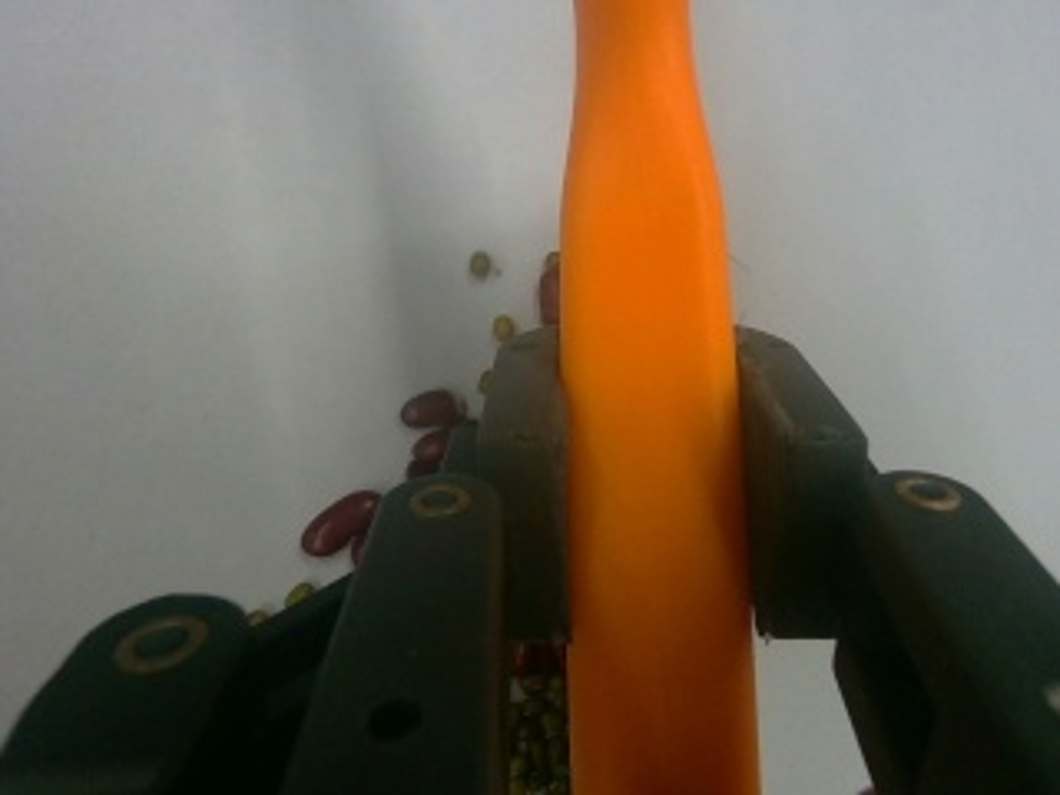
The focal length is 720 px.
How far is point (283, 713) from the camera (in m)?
0.064
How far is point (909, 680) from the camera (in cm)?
6.7
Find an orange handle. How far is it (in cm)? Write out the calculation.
Position in the image: (660, 571)
Opposite edges: (567, 399), (736, 395)
Span in the image = √((736 − 567)² + (399 − 395)²) = 169 px
Real span ≈ 2.0 cm
Distance = focal length × real span ÷ span in the image = 720 × 2.0 ÷ 169 = 8.5 cm
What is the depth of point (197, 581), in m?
0.125
